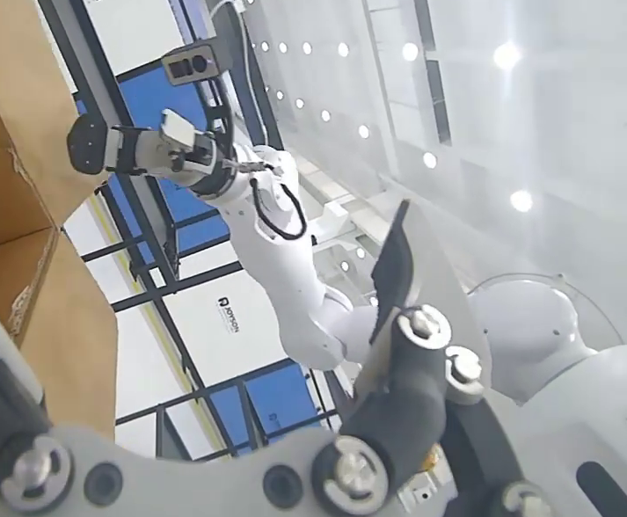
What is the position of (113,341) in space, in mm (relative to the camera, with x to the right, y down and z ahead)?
(-192, 85, 397)

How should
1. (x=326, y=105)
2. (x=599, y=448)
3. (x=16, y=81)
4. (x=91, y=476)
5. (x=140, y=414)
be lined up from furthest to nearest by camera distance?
1. (x=326, y=105)
2. (x=140, y=414)
3. (x=599, y=448)
4. (x=16, y=81)
5. (x=91, y=476)

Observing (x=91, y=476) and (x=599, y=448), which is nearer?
(x=91, y=476)

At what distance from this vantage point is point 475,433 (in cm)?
9.1

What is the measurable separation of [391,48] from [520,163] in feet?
6.46

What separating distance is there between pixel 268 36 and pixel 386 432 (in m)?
7.44

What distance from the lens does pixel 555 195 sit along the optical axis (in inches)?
201.41

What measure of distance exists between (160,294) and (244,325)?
8.858 feet

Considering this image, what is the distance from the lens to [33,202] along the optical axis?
1.109 ft

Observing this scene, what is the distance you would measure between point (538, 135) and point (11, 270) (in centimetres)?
545.8

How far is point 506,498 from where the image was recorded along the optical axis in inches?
3.24

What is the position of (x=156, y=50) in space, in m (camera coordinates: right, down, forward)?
(-1.028, -1.408, 2.559)

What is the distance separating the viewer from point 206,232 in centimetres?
331.1

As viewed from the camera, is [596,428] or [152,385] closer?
[596,428]

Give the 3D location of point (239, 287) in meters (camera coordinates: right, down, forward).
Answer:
(-0.582, 0.244, 3.442)

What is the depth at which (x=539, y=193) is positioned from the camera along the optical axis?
5227mm

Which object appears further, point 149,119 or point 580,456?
point 149,119

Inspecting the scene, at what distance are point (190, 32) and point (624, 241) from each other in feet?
14.86

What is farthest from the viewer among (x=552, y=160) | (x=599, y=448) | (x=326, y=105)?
(x=326, y=105)

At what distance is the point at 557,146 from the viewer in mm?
4844

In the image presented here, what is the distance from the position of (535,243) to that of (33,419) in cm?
601.1

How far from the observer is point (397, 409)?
7.6 cm

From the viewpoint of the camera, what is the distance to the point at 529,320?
565mm
